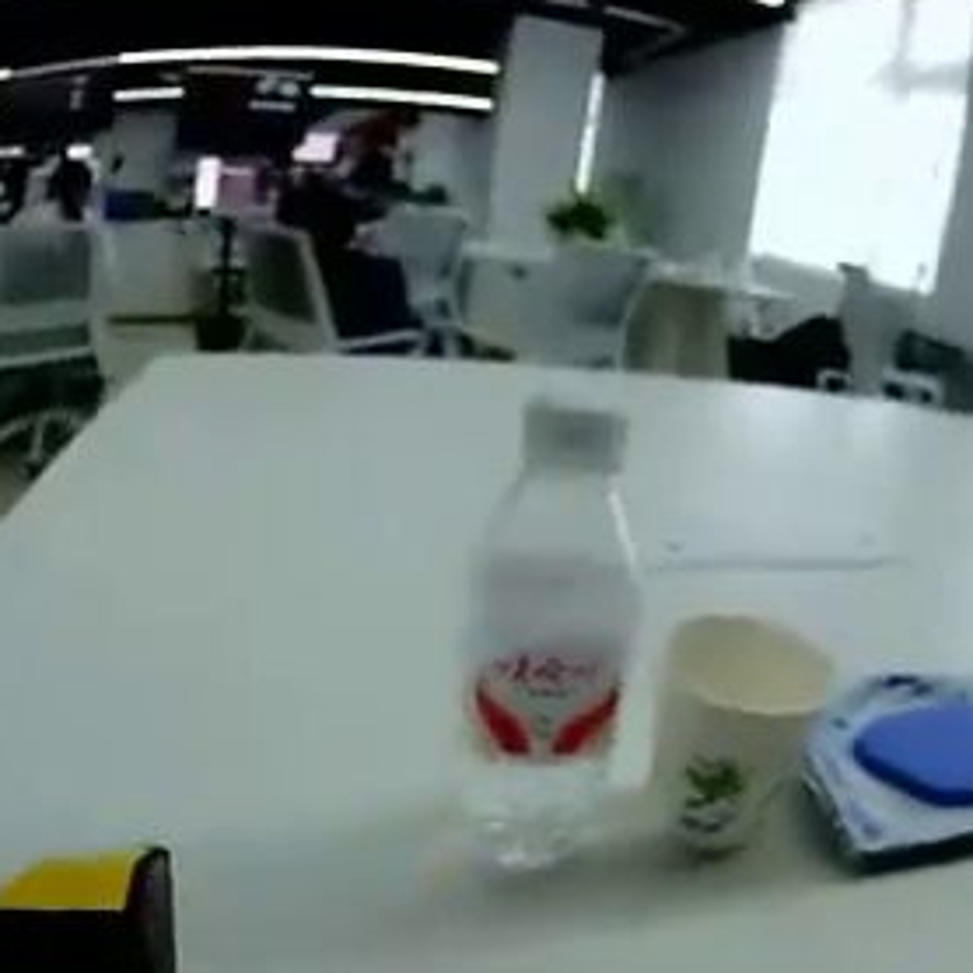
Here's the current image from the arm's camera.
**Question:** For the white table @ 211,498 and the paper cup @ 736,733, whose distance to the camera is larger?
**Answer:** Of the white table @ 211,498 and the paper cup @ 736,733, the one sitting further away is the white table.

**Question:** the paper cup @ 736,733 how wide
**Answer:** The paper cup @ 736,733 is approximately 5.2 centimetres in width.

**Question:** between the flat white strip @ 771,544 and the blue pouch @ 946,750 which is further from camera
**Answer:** Checking the flat white strip @ 771,544 against the blue pouch @ 946,750, the farther from the camera turns out to be the flat white strip.

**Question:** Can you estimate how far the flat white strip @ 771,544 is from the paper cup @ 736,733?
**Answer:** The paper cup @ 736,733 and the flat white strip @ 771,544 are 35.6 centimetres apart.

